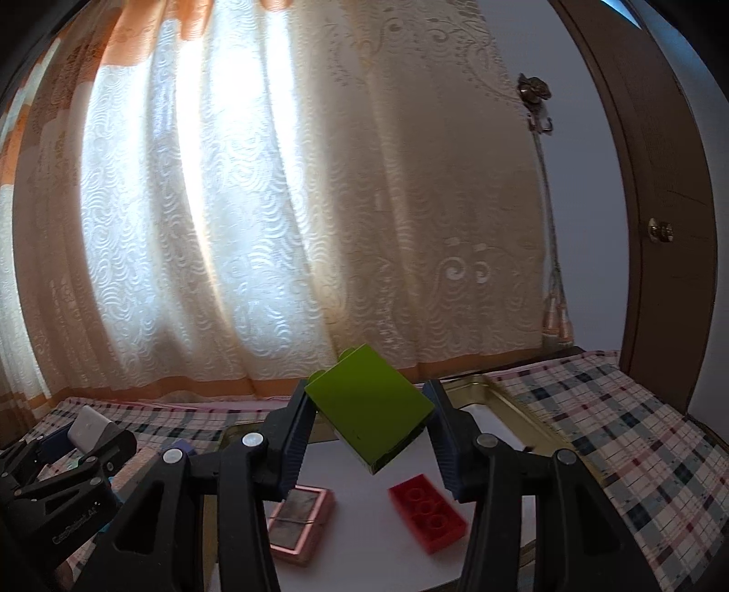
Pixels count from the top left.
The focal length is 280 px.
> From where this photo was taken, how far away is the green toy brick @ (369, 405)?
Approximately 9.5 centimetres.
> From where this photo was taken, how far away is the pink-rimmed flat box @ (299, 519)?
Approximately 16.8 centimetres.
> From where this photo was taken, how far away is the red brick @ (426, 512)?
Approximately 16.0 centimetres.
> From where this photo was taken, how far away is the tray @ (506, 401)?
Approximately 25.0 centimetres.
> From where this photo was taken, how far away is the spot at (254, 296)?
Approximately 34.0 centimetres.
> From where this photo was taken, how far away is the spot at (197, 183)?
Approximately 29.5 centimetres.
